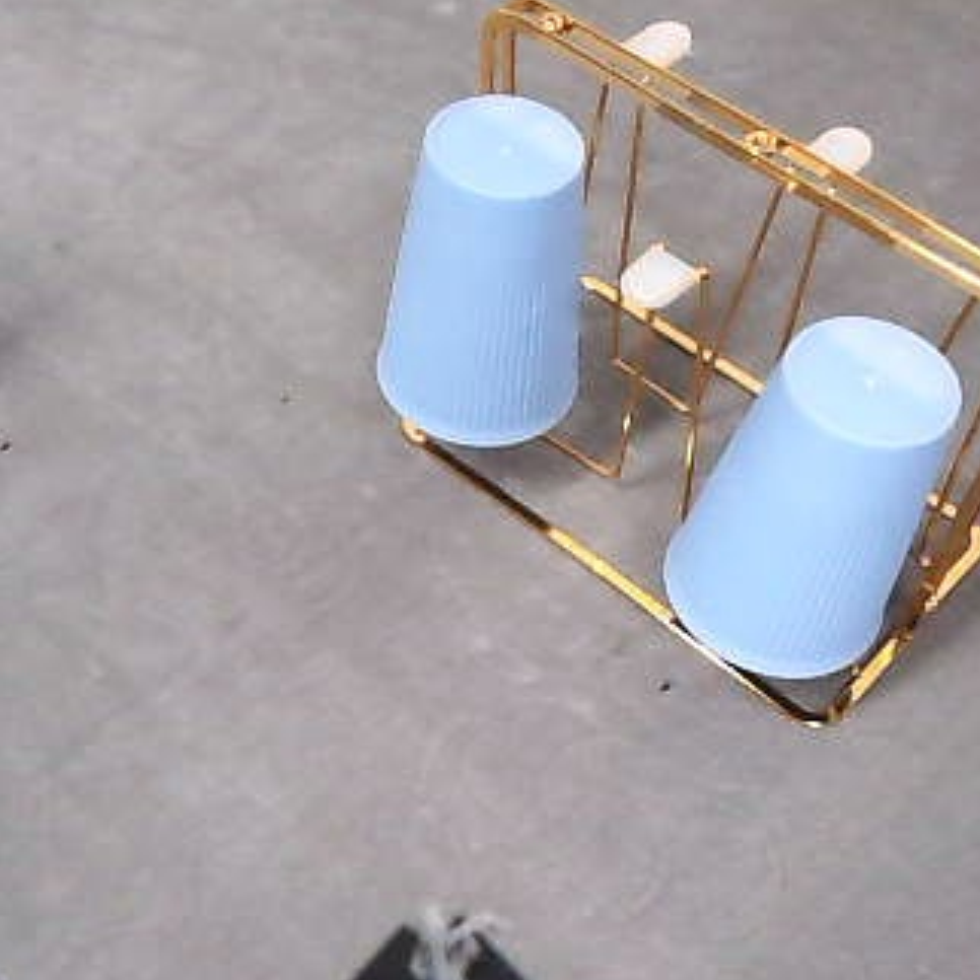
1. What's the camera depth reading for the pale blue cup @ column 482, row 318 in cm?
Around 48.5 cm.
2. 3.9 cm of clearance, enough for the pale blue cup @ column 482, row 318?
no
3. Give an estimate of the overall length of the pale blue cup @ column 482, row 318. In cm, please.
12.3 cm.
